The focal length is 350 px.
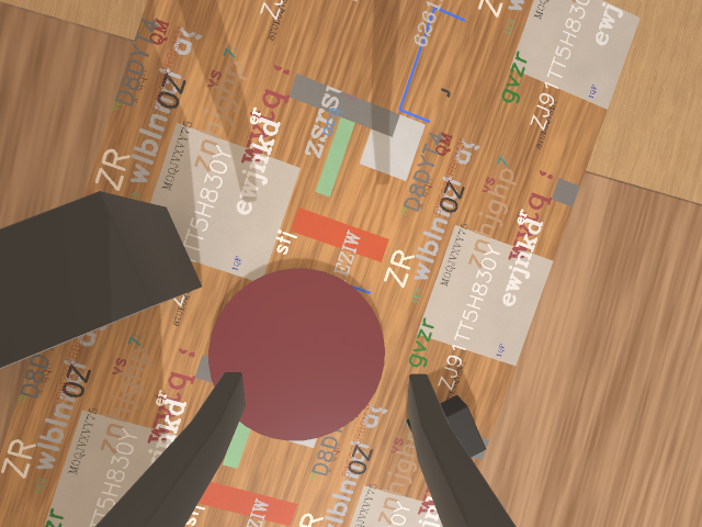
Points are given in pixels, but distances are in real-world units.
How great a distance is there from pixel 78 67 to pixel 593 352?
35.0cm

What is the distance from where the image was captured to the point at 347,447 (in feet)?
0.70

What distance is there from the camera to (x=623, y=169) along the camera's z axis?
3.065 feet

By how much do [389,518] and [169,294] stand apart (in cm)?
19.0

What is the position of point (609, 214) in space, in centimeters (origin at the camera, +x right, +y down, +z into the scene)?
(16.5, -3.1, 22.4)

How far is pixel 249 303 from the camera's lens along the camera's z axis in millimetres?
199

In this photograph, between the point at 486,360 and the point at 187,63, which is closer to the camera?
the point at 187,63

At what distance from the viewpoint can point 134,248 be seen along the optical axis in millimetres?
143

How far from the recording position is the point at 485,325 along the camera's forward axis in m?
0.22

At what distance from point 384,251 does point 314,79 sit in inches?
4.19

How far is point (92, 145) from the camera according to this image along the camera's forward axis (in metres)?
0.19

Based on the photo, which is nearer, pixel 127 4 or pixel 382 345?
pixel 382 345

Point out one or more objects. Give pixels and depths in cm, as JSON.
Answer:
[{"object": "coaster", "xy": [299, 352], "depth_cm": 20.4}, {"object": "block", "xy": [86, 270], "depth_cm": 13.6}]

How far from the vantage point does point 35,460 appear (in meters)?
0.20

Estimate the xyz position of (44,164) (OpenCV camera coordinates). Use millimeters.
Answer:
(-167, -54, 191)

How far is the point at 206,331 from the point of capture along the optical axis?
0.662ft

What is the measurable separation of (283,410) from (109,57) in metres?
0.22

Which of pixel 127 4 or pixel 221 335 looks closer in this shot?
pixel 221 335
